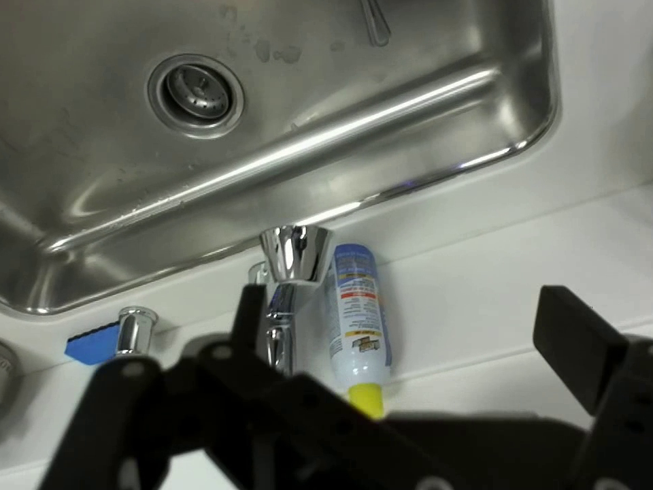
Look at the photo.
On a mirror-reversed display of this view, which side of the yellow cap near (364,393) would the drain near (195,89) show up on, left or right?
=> right
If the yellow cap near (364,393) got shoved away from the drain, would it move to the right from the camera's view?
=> yes
